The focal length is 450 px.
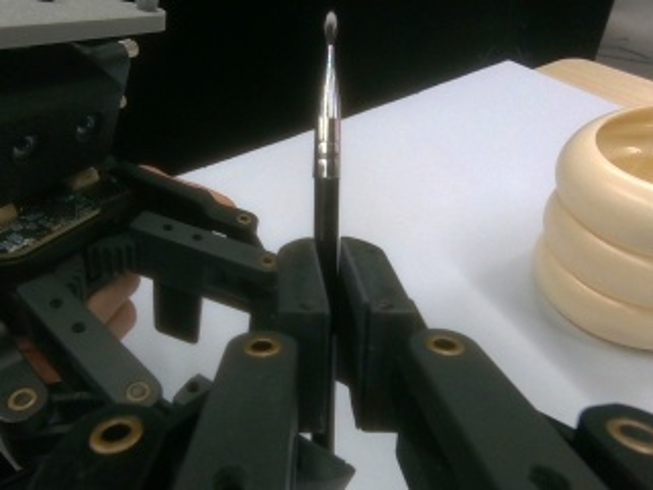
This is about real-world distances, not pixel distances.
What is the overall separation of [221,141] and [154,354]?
344 millimetres

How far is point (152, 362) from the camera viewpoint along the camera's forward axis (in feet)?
0.904

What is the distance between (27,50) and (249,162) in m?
0.315

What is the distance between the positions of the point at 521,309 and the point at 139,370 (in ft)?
0.800

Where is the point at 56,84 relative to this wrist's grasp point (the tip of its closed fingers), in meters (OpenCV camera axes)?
(-0.075, -0.052, 0.006)

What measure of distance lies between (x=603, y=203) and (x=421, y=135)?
0.790ft

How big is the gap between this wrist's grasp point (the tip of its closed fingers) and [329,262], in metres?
0.025

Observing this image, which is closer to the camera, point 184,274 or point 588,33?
point 184,274

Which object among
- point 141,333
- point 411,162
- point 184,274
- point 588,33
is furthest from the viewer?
point 588,33

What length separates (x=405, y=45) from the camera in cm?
58.8

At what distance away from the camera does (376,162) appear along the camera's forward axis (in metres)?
0.411

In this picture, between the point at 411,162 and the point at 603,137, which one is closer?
the point at 603,137

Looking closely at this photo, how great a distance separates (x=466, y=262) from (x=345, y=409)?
0.134 m

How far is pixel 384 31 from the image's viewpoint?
581mm

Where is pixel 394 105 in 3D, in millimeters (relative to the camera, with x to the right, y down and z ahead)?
(72, -150, 485)

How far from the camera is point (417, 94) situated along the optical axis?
0.496 m

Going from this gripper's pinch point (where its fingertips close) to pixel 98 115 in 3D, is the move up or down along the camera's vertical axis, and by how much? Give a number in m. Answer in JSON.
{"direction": "up", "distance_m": 0.047}

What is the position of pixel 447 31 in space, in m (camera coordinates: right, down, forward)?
(0.171, -0.304, 0.648)

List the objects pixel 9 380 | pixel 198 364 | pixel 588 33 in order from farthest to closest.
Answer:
pixel 588 33
pixel 198 364
pixel 9 380

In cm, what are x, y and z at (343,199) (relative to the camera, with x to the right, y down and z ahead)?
(1.4, -3.9, 37.9)

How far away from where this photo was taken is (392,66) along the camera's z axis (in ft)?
1.857

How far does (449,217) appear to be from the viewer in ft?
1.142

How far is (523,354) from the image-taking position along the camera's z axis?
0.849 feet

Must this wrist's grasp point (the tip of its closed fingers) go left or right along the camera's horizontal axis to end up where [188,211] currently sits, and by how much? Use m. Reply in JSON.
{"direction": "left", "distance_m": 0.048}

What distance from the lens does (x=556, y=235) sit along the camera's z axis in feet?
0.816

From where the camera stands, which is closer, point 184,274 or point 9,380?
point 9,380

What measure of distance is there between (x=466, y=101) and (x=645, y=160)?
9.29 inches
